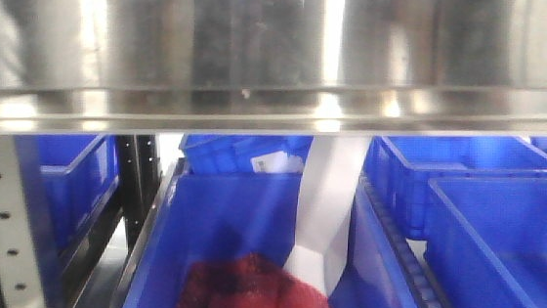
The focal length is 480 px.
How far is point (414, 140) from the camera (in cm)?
137.9
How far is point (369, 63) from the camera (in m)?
0.305
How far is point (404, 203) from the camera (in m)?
1.028
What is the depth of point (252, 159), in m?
0.964
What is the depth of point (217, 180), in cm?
93.6
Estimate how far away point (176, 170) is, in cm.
138.2
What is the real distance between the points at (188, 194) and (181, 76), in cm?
65.3
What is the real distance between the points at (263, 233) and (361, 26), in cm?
71.0
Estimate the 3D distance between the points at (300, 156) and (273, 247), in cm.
18.8
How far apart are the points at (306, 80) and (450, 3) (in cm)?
10.0
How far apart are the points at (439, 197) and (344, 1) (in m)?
0.713
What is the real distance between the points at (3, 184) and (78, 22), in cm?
28.8
